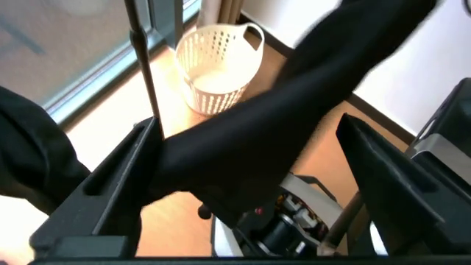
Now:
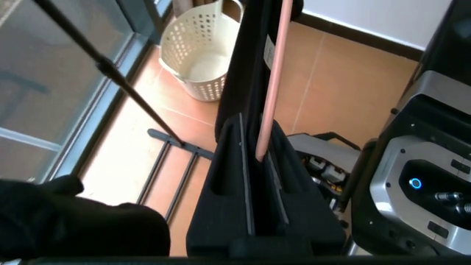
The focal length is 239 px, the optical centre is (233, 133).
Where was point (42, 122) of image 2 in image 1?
[27, 79]
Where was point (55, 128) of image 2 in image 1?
[38, 90]
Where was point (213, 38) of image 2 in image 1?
[225, 58]
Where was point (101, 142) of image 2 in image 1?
[80, 121]
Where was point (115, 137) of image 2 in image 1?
[97, 120]
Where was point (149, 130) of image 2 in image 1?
[134, 124]
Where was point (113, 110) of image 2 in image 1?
[104, 93]
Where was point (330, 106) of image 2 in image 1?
[315, 153]
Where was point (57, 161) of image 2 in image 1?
hidden
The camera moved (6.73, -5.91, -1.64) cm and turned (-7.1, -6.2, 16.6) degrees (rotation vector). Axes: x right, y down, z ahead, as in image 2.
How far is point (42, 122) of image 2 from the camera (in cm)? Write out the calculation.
In image 1: (27, 79)
Lens distortion: small
Without the rotation = (27, 79) rotated by (7.1, 6.2, -16.6) degrees = (55, 108)
Shift in y = 108 - 122 = -14 px
Pixels from centre = 108 - 133 = -25 px
Depth = (focal length * move down - pixels from centre * move ahead) / shift = (239 * (-5.91) - (-25) * (-1.64)) / (-14) = (-1412.49 - 41) / (-14) = -1453.49 / (-14) = 103.8 cm
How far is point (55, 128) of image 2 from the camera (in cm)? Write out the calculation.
In image 1: (38, 90)
Lens distortion: small
Without the rotation = (38, 90) rotated by (7.1, 6.2, -16.6) degrees = (67, 115)
Shift in y = 115 - 128 = -13 px
Pixels from centre = 115 - 133 = -18 px
Depth = (focal length * move down - pixels from centre * move ahead) / shift = (239 * (-5.91) - (-18) * (-1.64)) / (-13) = (-1412.49 - 29.52) / (-13) = -1442.01 / (-13) = 110.9 cm
